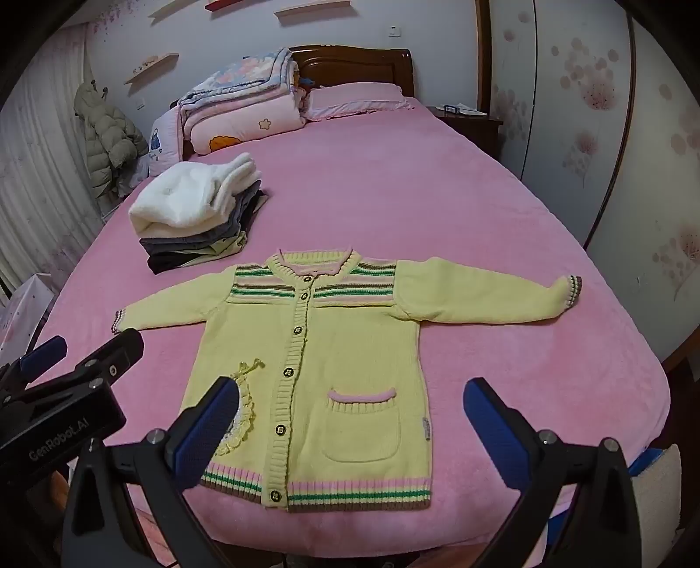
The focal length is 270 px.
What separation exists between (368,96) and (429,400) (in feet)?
5.277

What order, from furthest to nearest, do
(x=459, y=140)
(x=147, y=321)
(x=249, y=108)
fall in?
(x=249, y=108) > (x=459, y=140) > (x=147, y=321)

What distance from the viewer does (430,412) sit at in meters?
0.267

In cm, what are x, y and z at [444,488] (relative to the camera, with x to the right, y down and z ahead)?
(9.3, 18.9, 20.9)

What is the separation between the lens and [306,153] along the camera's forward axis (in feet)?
2.859

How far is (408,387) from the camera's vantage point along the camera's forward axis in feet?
0.929

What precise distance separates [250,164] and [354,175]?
282mm

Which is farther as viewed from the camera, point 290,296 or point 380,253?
point 380,253

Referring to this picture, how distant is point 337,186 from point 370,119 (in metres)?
0.817

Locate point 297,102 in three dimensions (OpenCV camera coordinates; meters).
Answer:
(-0.286, -1.063, 1.115)

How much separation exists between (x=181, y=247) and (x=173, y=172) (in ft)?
0.733

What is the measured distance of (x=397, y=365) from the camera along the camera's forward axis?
30.7 cm

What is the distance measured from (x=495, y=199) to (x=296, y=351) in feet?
1.841

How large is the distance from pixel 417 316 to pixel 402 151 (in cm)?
68.8

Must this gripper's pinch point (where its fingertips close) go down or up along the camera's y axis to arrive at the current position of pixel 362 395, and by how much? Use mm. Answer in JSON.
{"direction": "down", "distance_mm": 68}

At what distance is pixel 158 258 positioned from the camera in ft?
1.656

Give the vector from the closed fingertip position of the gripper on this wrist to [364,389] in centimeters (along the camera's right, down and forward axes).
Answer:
(1.4, 6.3, 16.0)

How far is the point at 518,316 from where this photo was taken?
324 millimetres

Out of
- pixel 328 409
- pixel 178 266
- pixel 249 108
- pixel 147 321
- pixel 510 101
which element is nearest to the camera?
pixel 328 409

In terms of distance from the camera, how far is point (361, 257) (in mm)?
445

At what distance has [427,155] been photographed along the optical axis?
74.8 cm

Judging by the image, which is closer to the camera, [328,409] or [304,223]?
[328,409]

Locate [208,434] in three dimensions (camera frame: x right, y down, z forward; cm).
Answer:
(-5.3, 4.9, 8.0)

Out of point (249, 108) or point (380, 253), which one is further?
point (249, 108)

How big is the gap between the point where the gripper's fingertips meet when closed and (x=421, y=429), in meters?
0.169

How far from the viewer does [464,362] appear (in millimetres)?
301

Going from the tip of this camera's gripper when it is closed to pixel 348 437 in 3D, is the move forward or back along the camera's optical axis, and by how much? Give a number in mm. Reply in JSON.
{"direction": "forward", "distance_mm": 123}
